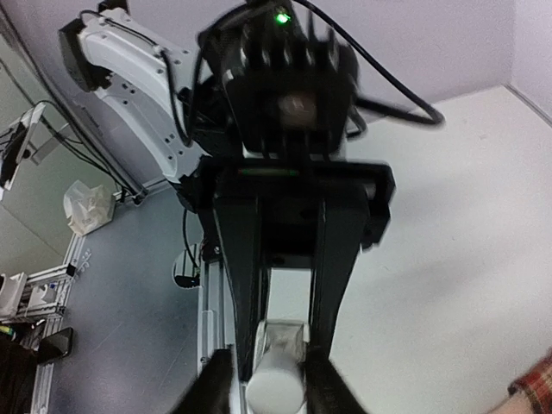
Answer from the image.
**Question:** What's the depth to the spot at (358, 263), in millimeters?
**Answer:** 434 mm.

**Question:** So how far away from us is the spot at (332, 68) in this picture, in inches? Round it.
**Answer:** 3 in.

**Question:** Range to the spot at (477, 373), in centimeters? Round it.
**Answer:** 27 cm.

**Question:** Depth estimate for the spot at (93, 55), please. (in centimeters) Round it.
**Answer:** 28 cm.

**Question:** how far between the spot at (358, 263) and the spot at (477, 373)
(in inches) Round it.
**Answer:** 10 in.

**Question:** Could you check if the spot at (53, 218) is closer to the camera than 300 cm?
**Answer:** Yes.

